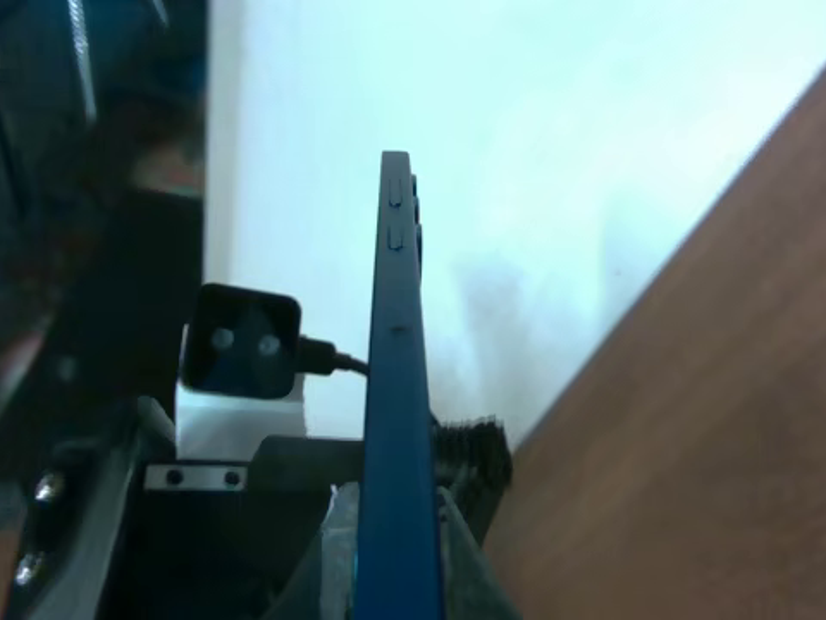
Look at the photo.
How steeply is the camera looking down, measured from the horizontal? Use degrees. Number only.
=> 12
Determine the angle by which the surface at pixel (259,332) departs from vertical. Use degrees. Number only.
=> 12
